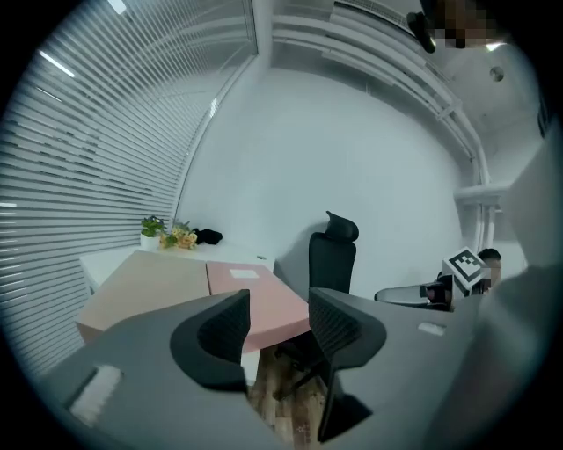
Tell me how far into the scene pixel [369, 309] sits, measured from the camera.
64 millimetres
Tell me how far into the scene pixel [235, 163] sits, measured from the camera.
935 millimetres
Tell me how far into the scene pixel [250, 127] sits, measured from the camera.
938 millimetres
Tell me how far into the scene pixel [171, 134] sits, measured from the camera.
463 millimetres
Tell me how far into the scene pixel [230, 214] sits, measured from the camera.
945 millimetres
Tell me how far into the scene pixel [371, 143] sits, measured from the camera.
983 millimetres
